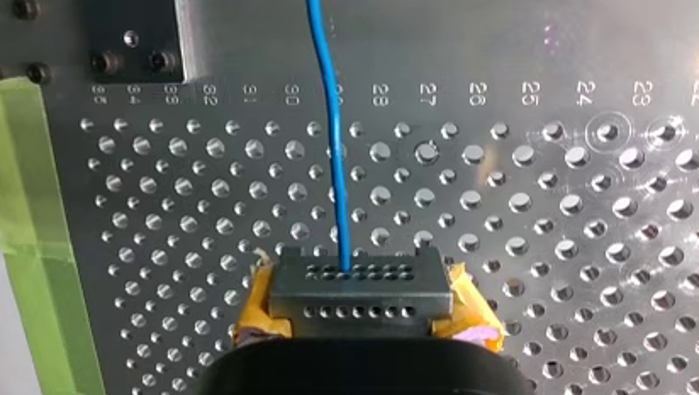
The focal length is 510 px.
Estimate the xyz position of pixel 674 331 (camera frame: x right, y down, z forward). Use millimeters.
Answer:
(138, 57, 216)

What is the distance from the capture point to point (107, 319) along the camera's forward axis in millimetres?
294

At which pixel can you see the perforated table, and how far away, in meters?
[538,231], 0.219 meters

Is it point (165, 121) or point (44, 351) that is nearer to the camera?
point (165, 121)

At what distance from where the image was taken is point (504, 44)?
0.200m

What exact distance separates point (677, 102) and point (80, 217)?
28.4 centimetres

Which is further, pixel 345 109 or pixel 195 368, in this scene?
pixel 195 368

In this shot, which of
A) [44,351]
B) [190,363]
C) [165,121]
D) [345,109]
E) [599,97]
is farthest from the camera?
[44,351]

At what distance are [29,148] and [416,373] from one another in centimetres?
27.0

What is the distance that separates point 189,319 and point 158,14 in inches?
6.15

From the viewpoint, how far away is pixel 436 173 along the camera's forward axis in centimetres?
22.2

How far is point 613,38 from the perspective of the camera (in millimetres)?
191

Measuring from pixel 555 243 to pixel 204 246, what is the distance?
16.9 cm

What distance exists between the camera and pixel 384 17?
20.9 cm

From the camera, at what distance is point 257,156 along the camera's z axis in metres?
0.241

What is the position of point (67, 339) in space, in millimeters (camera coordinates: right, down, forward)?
(-170, 86, 307)

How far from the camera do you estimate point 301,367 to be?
79 millimetres

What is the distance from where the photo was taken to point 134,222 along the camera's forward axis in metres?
0.269
